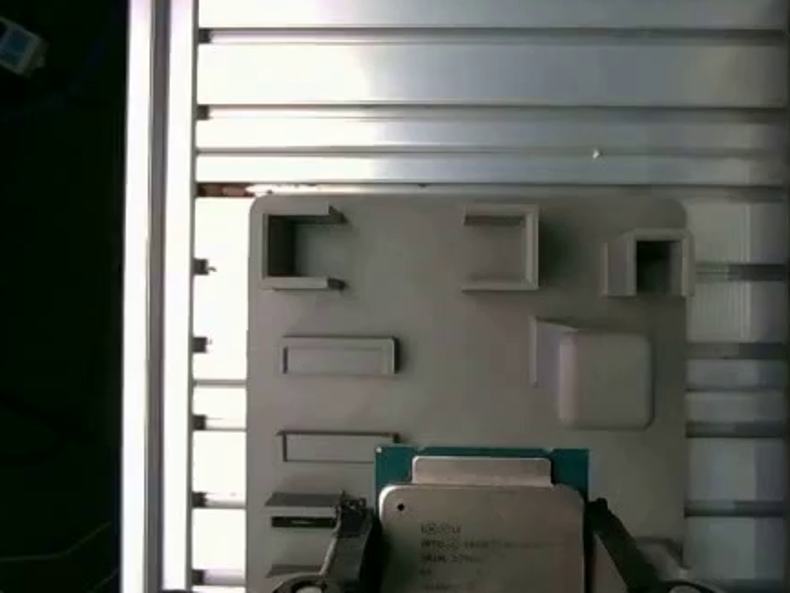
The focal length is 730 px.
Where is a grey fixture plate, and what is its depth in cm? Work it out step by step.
Position in the image: (449, 327)
Endpoints: (249, 395), (684, 392)
Size in the image = sqrt((684 - 249)^2 + (395 - 392)^2) = 435 px
Actual size: about 21.6 cm
Depth = focal length * actual size / size in the image = 730 * 21.6 / 435 = 36.2 cm
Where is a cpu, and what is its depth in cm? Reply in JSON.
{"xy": [480, 566], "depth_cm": 14.7}
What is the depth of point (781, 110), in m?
0.361
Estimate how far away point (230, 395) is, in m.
0.369
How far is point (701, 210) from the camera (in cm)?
36.2
